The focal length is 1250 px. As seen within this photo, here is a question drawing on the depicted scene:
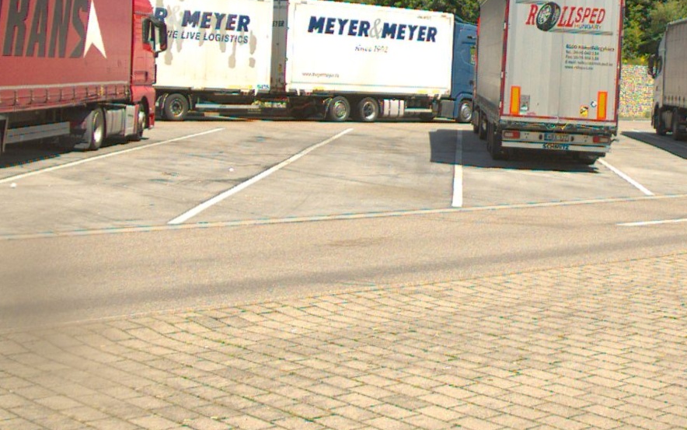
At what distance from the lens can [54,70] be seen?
23500 mm

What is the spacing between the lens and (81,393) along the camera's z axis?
20.1ft

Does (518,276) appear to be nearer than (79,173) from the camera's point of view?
Yes

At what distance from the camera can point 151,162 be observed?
2445 centimetres

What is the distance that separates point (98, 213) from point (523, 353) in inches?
410

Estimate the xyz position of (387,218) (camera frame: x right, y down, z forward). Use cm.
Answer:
(59, 4, 1700)

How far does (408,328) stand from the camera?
25.5ft

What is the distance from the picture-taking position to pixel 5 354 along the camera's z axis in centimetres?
702

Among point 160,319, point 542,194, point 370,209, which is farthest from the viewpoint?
point 542,194

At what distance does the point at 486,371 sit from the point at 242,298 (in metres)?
3.22

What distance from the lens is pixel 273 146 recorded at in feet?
99.1

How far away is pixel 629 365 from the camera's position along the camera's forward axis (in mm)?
6862

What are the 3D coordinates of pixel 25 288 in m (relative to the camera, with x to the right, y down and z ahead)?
(-2.45, 0.54, 10.16)

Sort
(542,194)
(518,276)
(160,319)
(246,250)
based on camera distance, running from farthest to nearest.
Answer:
(542,194)
(246,250)
(518,276)
(160,319)

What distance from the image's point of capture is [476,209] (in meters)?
18.6

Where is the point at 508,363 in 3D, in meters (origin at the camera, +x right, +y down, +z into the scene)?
(0.90, 0.77, 6.85)

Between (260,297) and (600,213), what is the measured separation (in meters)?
9.24

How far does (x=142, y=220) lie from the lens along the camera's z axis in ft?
52.8

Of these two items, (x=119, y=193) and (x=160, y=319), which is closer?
(x=160, y=319)

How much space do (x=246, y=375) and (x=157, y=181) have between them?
14748 mm

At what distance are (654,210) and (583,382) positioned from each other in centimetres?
1242

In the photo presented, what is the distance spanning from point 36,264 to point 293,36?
31.7 meters

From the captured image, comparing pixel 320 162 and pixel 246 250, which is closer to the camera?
pixel 246 250
